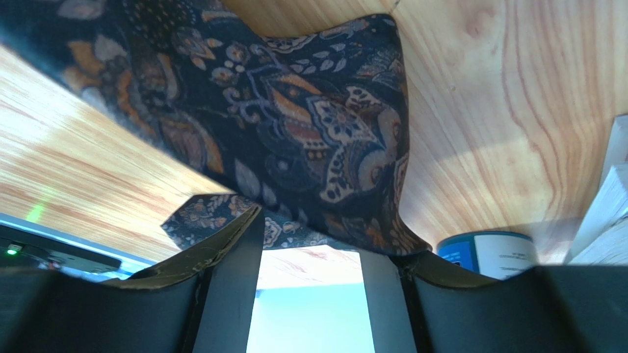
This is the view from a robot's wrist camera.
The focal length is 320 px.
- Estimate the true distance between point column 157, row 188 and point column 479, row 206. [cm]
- 19.5 cm
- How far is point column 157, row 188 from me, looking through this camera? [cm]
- 20.1 cm
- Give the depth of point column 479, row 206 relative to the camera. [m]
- 0.179 m
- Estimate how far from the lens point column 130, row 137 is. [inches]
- 6.1 in
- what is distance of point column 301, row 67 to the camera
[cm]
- 8.8 cm
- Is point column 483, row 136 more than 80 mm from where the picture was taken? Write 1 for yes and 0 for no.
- 1
